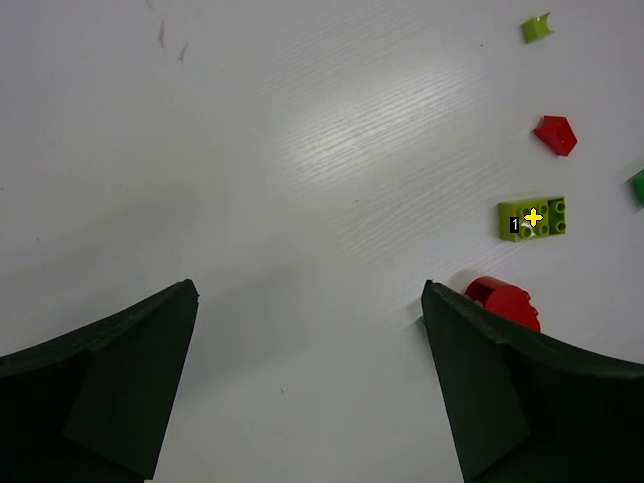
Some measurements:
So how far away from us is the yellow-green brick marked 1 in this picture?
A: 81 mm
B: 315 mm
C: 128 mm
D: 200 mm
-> B
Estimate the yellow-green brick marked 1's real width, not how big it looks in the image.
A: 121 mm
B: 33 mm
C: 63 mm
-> B
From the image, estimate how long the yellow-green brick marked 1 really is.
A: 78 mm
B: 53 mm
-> B
